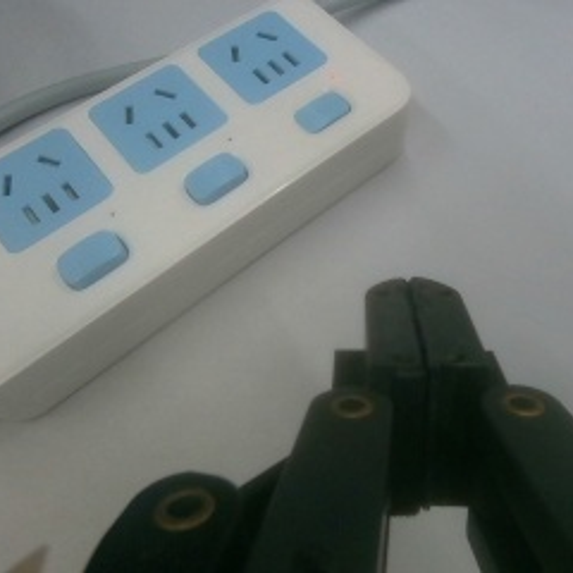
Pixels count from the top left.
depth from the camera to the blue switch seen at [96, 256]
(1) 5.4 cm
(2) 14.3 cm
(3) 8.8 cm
2
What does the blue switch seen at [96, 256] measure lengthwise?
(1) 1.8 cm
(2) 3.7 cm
1
